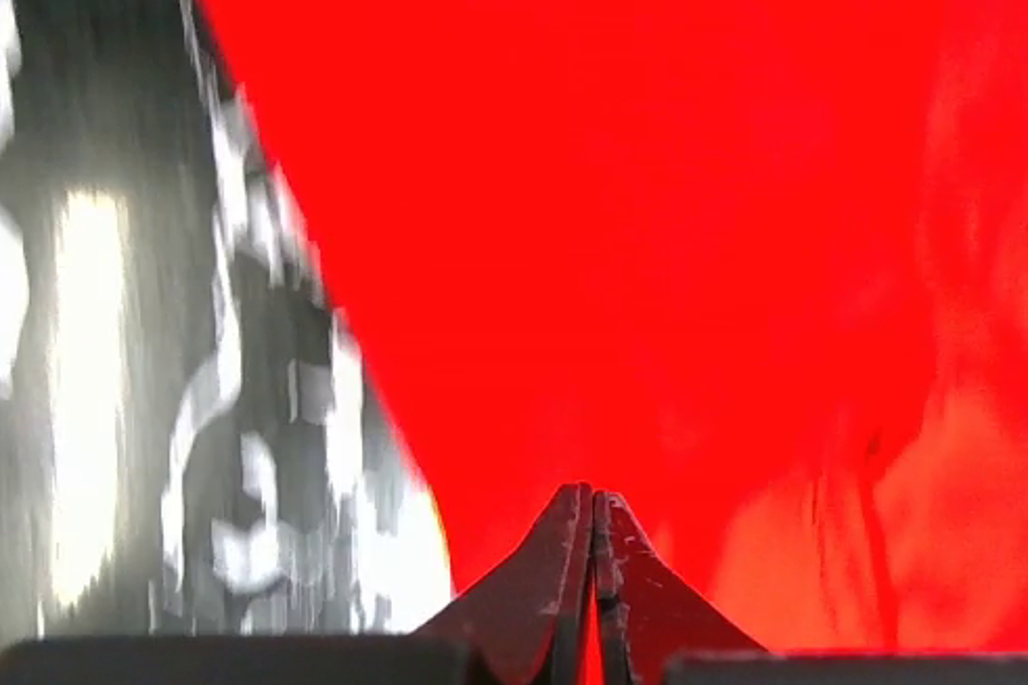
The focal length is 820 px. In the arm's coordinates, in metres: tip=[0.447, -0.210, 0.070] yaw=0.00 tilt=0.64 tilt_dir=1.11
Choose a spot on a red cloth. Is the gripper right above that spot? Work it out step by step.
Red cloth: pixel (748, 212)
Where the gripper would land: (546, 450)
Gap right in the image ≈ 0.050 m
Gap up in the image ≈ 0.050 m
Image right, in the arm's axes = (cos(yaw), sin(yaw)) = (cos(0.00), sin(0.00)) = (1.000, 0.000)
Image up, in the arm's axes = (-sin(yaw), cos(yaw)) = (0.000, 1.000)
Move = gap right × image right + gap up × image up = 0.050 × (1.000, 0.000) + 0.050 × (0.000, 1.000) = (0.050, 0.050) m
Goal = tip + move = (0.447, -0.210) + (0.050, 0.050) = (0.497, -0.160) m
Length of the move = √(0.050² + 0.050²) = 0.071 m
Lined up (within 0.02 m)? 0.071 ≥ 0.02, so no
